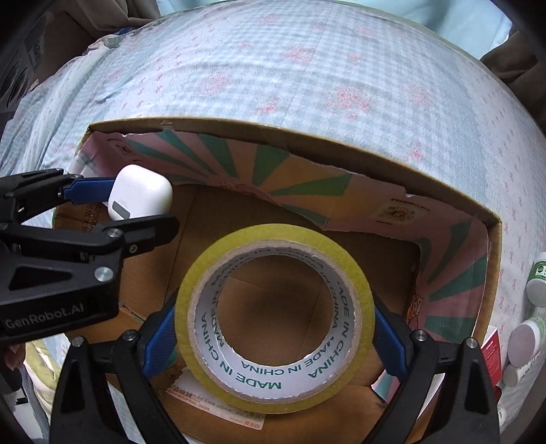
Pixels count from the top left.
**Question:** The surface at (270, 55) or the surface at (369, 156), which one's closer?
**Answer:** the surface at (369, 156)

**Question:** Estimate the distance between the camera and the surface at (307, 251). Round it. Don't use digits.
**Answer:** nine centimetres

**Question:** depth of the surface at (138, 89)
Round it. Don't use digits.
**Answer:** twenty-four centimetres

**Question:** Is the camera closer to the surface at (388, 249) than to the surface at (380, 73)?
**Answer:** yes

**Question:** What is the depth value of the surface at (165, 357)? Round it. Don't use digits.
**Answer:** seven centimetres

